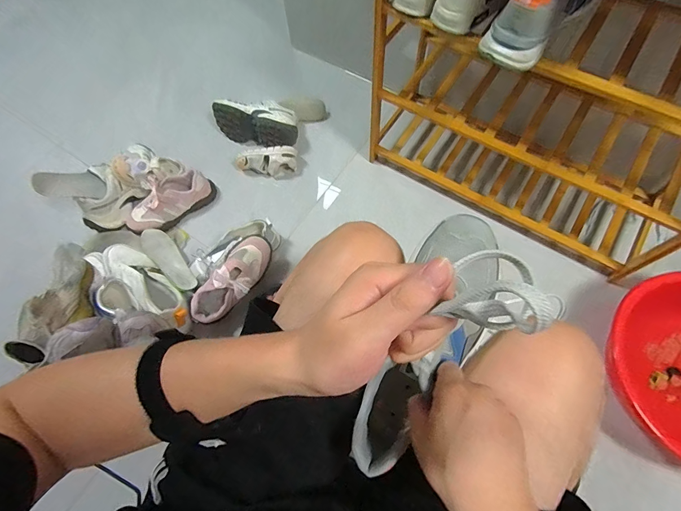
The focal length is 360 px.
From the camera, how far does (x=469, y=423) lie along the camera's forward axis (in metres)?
0.293

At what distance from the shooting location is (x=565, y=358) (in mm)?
372

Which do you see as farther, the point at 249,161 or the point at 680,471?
the point at 249,161

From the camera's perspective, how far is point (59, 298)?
71.5cm

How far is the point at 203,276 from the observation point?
873 mm

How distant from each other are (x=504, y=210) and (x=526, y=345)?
625mm

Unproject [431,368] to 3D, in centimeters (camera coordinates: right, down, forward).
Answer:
(9.0, 11.1, 35.4)

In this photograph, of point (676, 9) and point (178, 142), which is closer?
point (676, 9)

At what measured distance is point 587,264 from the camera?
909 millimetres

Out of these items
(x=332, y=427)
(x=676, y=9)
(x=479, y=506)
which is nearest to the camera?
(x=479, y=506)

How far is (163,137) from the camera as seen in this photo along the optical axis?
1.435 meters

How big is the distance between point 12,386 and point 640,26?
94.2cm

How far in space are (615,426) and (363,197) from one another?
2.513 ft

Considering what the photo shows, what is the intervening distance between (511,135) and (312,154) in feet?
1.742

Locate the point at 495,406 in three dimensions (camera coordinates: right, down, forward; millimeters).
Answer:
(133, 129, 309)

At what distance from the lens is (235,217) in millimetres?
1005

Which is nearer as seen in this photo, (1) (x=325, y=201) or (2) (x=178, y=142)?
(1) (x=325, y=201)

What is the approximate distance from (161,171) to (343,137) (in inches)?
20.61

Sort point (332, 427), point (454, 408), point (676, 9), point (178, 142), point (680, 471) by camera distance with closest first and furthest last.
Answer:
point (454, 408), point (332, 427), point (676, 9), point (680, 471), point (178, 142)

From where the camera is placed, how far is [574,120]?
0.773 m

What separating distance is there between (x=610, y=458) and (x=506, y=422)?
70.3 cm

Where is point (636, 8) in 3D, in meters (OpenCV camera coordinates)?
(0.502, -0.419, 0.610)

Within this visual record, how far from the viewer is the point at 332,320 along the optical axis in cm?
21.5
